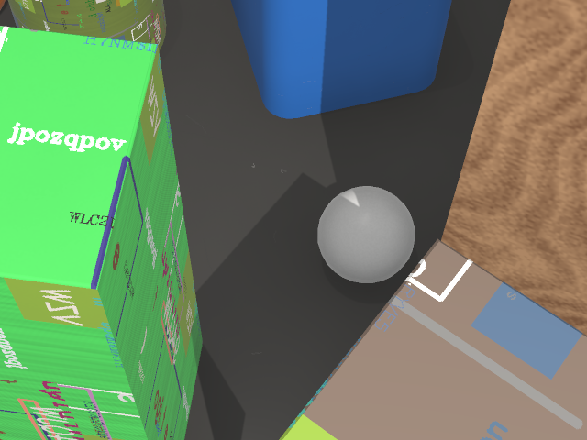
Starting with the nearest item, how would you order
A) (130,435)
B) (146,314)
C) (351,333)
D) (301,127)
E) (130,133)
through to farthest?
1. (130,133)
2. (146,314)
3. (130,435)
4. (351,333)
5. (301,127)

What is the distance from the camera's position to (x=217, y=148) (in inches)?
19.29

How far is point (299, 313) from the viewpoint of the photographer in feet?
1.48

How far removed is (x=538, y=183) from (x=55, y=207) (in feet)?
0.37

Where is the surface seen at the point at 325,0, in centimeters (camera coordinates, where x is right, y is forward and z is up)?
(1.3, 43.1, 8.8)

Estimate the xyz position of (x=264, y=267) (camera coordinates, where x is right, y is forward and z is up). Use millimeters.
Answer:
(-12, 461, -20)

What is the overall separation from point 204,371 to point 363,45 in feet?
0.51

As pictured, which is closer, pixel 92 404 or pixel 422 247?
pixel 92 404

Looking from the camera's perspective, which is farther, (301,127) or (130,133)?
(301,127)

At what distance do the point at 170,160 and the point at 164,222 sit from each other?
18 mm

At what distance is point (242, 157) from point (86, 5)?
96 mm

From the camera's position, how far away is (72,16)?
0.45 metres

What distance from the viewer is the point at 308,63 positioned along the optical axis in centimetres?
46.5

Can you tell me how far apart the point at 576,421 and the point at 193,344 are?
0.21 meters

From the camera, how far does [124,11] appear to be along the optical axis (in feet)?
1.52

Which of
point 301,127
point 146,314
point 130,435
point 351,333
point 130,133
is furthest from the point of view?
point 301,127

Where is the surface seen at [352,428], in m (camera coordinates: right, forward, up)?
(0.013, 0.229, -0.044)

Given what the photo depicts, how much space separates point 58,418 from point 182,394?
0.267ft

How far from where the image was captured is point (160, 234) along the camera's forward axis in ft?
1.02

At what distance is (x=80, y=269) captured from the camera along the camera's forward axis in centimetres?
24.0

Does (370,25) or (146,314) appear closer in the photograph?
(146,314)

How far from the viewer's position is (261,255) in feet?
1.52

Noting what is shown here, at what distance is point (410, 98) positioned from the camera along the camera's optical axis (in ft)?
1.66
